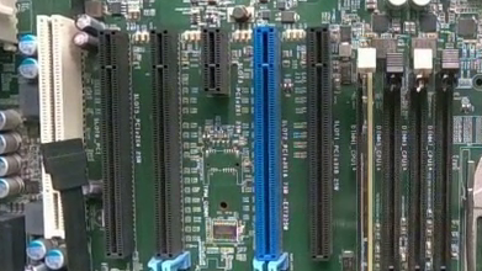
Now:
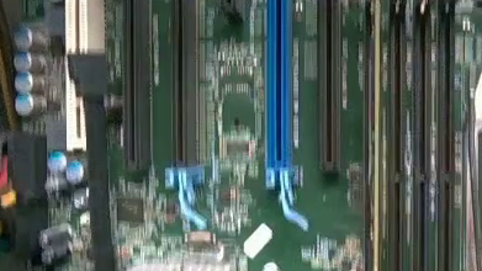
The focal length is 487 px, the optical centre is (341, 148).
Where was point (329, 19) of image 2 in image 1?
[320, 98]
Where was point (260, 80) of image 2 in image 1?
[248, 161]
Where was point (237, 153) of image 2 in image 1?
[224, 236]
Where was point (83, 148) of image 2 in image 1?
[61, 237]
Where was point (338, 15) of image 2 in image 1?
[329, 94]
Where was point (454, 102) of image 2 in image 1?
[451, 186]
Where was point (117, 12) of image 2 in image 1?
[96, 89]
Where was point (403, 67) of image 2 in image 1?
[398, 150]
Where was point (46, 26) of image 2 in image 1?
[20, 103]
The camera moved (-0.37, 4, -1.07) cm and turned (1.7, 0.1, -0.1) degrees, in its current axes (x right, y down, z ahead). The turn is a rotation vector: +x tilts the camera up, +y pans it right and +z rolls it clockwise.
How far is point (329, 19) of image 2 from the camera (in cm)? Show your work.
Same point in image 1: (320, 98)
Lens distortion: small
With the camera's turn undone = (320, 98) rotated by (-1.7, -0.1, 0.1) degrees = (319, 113)
Parallax in y = 113 − 19 = 94 px
Pixels from centre = 113 − 148 = -35 px
Depth = (focal length × move down − pixels from centre × move ahead) / parallax = (487 × 4 − (-35) × (-1.07)) / 94 = (1948 − 37.45) / 94 = 1910.55 / 94 = 20.3 cm
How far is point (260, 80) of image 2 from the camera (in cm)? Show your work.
Same point in image 1: (248, 161)
Lens distortion: small
With the camera's turn undone = (248, 161) rotated by (-1.7, -0.1, 0.1) degrees = (247, 175)
Parallax in y = 175 − 80 = 95 px
Pixels from centre = 175 − 148 = 27 px
Depth = (focal length × move down − pixels from centre × move ahead) / parallax = (487 × 4 − 27 × (-1.07)) / 95 = (1948 − (-28.89)) / 95 = 1976.89 / 95 = 20.8 cm
